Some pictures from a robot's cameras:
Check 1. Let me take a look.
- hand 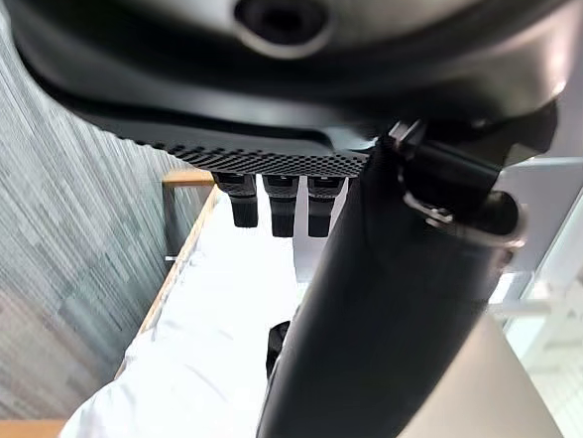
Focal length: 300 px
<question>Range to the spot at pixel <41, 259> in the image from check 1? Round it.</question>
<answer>34 in</answer>
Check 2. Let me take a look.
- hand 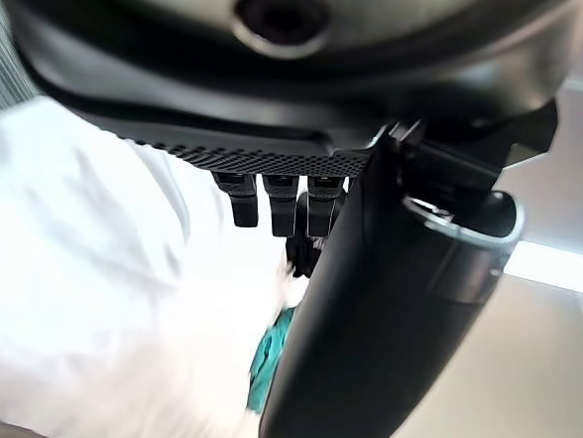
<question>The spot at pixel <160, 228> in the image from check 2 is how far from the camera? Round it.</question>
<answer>13 in</answer>
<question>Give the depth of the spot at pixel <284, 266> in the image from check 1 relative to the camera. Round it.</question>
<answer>40 in</answer>
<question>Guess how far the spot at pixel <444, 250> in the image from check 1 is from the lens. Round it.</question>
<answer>2 in</answer>
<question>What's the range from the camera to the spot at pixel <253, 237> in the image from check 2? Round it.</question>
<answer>16 in</answer>
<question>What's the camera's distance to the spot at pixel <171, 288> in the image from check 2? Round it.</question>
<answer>12 in</answer>
